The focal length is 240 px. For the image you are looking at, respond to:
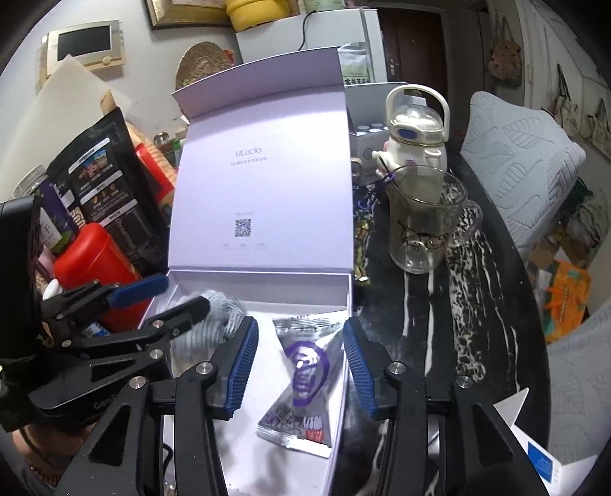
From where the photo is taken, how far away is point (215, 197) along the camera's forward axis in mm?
252

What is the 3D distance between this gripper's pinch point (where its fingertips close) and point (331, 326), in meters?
0.07

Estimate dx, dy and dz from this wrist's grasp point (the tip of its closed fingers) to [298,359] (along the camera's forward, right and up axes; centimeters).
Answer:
(4.4, -0.3, -4.1)

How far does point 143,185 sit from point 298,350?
0.958ft

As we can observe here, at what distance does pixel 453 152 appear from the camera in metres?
0.50

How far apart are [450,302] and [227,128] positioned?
1.137 feet

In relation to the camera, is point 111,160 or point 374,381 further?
point 111,160

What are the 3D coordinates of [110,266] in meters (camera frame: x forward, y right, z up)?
(0.225, -0.240, -0.008)

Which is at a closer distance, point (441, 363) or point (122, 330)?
point (441, 363)

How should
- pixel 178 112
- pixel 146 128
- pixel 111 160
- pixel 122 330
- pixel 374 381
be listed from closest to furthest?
pixel 374 381, pixel 111 160, pixel 122 330, pixel 146 128, pixel 178 112

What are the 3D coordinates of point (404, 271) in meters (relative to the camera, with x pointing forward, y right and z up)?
(0.275, 0.130, -0.014)

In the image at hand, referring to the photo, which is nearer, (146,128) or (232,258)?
(232,258)

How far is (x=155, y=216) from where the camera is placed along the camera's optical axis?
29.7 cm

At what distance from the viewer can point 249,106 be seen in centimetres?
25.1

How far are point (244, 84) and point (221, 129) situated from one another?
68mm

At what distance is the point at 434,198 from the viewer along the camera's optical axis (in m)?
0.26

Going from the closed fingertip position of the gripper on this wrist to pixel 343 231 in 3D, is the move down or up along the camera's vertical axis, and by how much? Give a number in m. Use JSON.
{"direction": "up", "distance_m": 0.063}

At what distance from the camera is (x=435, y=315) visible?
225 mm

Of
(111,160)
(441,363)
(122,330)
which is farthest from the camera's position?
(122,330)

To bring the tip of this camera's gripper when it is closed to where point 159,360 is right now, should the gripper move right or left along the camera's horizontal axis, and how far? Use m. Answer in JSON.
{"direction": "left", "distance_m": 0.067}

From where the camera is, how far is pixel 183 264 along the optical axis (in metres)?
0.26

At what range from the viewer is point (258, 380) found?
0.690 feet

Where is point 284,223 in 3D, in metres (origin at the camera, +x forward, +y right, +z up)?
(0.230, -0.016, 0.036)

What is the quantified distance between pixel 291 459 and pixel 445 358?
0.18m

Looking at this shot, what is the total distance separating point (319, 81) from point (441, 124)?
0.17m

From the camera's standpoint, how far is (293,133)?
23.3 centimetres

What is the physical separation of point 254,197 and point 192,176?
100 millimetres
